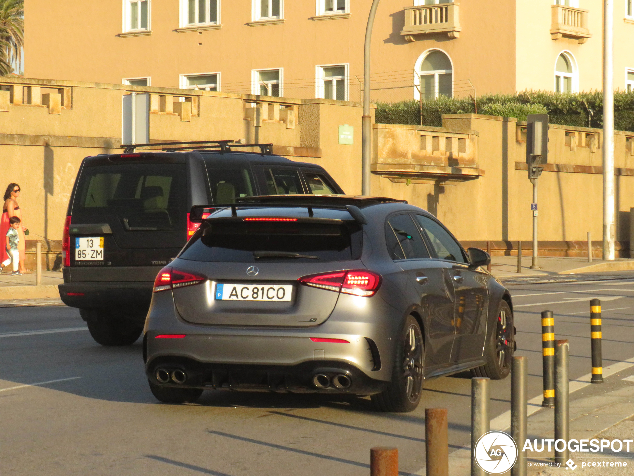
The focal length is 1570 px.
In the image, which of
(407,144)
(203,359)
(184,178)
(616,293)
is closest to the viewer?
(203,359)

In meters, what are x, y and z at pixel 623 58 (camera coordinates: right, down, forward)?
(12.89, -7.53, 66.08)

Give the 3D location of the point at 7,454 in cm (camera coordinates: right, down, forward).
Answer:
(-182, 127, 925)

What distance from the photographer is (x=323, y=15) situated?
64.3 meters

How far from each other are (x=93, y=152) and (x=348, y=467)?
2872cm

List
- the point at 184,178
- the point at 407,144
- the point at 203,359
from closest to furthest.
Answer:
the point at 203,359 → the point at 184,178 → the point at 407,144

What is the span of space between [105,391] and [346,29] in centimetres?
5208

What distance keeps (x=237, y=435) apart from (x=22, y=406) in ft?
7.55

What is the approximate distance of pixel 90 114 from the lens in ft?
120

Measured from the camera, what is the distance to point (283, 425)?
10580 millimetres

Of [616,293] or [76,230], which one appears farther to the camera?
[616,293]

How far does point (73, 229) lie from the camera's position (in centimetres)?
1638

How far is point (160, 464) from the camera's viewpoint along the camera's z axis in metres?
8.89

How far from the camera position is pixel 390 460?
5660mm

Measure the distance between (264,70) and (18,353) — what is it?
5077 centimetres

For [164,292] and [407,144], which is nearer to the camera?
[164,292]

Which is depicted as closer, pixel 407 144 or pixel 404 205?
pixel 404 205

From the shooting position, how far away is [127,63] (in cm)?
6911

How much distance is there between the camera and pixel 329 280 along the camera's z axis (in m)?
10.5

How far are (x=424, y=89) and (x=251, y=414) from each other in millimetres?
53410

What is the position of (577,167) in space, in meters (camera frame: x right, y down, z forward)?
(9.19, -2.50, 55.53)

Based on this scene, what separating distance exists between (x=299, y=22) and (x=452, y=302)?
53437 mm

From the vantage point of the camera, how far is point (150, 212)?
1605 centimetres
